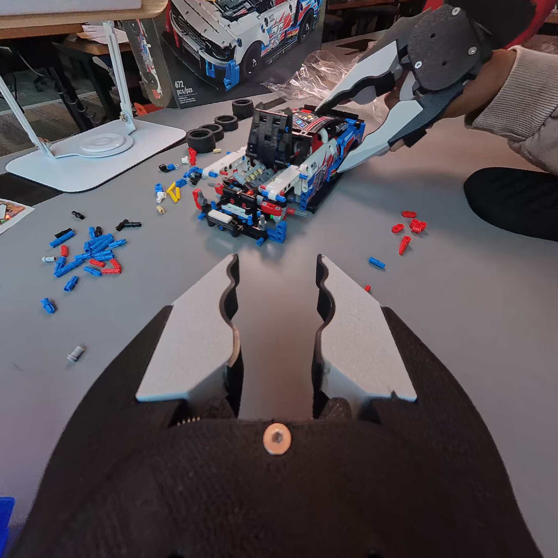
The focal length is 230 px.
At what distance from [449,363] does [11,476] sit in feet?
0.912

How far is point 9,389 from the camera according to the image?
15.6 centimetres

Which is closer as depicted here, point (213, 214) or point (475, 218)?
point (213, 214)

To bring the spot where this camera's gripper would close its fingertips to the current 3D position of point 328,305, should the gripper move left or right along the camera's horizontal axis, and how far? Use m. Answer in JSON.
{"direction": "right", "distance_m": 0.021}

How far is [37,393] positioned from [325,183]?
0.333 m

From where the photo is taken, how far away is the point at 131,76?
1.558 m

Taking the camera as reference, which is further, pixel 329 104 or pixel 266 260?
pixel 329 104

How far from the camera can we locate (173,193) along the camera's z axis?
29.8 cm

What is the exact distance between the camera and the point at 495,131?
0.901ft

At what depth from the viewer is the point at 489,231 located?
26.2 cm

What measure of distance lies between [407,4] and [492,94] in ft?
16.100

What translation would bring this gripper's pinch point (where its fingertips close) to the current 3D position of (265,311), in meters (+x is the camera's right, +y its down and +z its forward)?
(-0.011, 0.041, 0.044)

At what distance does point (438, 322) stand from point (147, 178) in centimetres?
38.4

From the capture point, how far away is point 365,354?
0.241 ft

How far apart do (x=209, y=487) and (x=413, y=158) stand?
18.07 inches

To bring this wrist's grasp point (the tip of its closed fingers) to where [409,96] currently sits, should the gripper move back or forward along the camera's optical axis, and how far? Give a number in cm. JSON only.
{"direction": "forward", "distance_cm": 11.2}

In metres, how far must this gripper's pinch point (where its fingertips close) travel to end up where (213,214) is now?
0.123

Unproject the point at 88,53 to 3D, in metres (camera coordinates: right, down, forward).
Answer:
(-0.943, -1.116, 1.159)

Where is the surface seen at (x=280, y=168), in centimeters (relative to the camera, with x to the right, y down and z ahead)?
(0.1, -12.0, 25.4)

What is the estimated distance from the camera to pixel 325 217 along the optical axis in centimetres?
27.6

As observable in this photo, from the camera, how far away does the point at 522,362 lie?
0.562ft

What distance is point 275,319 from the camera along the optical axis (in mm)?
192

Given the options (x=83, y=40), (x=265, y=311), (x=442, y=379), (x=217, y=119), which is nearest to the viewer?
(x=442, y=379)

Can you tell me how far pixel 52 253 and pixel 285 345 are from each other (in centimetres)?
25.1

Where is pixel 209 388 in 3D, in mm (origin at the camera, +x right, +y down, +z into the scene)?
(-20, 31, 66)

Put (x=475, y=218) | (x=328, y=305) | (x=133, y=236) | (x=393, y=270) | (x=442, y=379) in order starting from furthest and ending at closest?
(x=475, y=218)
(x=133, y=236)
(x=393, y=270)
(x=328, y=305)
(x=442, y=379)

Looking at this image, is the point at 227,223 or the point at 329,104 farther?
the point at 329,104
